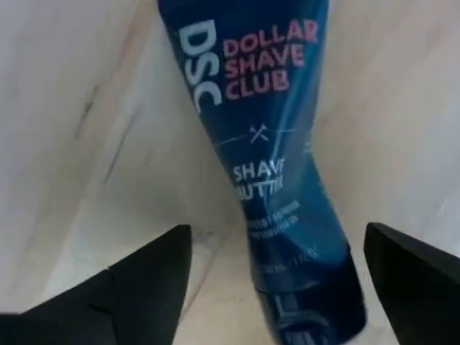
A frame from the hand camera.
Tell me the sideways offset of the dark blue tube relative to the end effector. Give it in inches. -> left 0.5 inches
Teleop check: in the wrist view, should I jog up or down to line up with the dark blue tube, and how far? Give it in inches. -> up 2.3 inches
